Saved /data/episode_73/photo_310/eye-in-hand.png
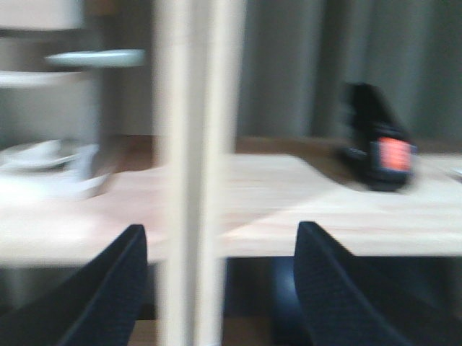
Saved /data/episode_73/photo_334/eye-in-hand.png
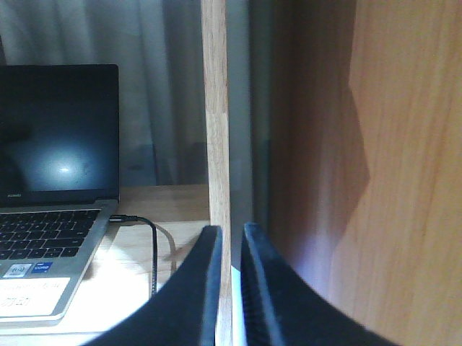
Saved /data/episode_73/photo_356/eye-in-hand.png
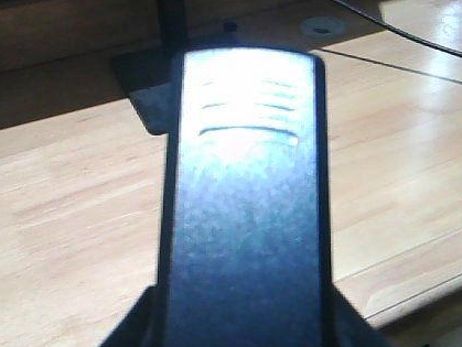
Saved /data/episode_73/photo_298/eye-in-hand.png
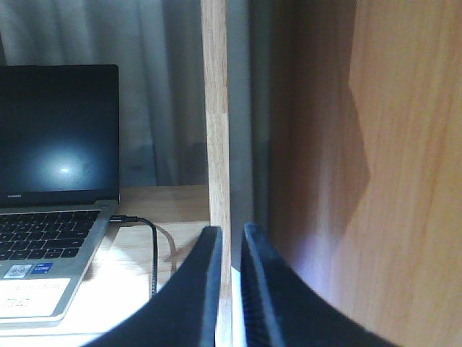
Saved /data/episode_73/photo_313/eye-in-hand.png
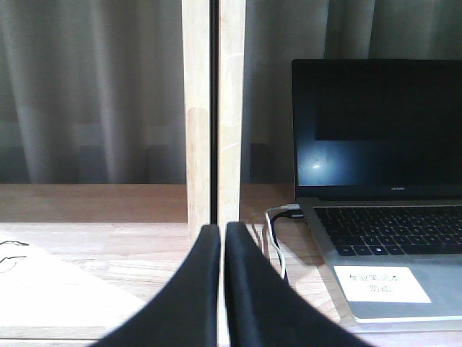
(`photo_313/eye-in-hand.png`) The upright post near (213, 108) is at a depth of 0.264m.
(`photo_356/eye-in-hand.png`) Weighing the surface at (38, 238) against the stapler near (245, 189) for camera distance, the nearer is the stapler near (245, 189).
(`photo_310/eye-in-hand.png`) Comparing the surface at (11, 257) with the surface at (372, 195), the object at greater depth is the surface at (372, 195).
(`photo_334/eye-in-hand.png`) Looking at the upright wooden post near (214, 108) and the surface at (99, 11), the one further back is the surface at (99, 11).
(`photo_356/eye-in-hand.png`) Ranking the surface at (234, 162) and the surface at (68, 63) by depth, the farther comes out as the surface at (68, 63).
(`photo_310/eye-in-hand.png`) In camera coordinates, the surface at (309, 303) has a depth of 0.115m.
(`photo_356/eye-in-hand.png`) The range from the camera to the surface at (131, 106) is 0.643m.
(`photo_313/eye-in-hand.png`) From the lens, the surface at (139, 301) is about 0.348m away.
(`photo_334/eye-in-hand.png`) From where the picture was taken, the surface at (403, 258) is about 0.328m away.
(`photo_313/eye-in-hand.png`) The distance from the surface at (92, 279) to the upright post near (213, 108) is 0.238m.
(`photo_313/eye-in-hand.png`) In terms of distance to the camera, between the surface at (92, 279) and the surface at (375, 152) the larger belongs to the surface at (375, 152).
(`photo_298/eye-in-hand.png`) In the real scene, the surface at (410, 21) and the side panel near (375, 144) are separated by 0.112m, point to point.
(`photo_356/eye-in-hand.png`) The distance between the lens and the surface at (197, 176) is 0.102m.
